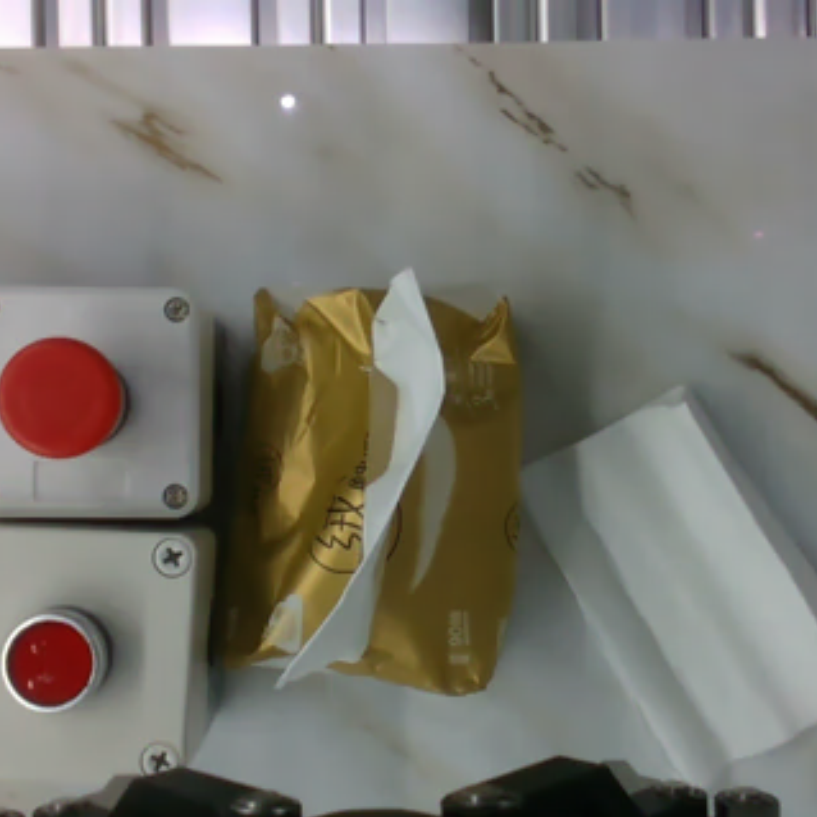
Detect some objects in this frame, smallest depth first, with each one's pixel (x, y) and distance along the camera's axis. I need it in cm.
white folded tissue: [405, 344], 33.8 cm
gold tissue pack: [318, 434], 38.2 cm

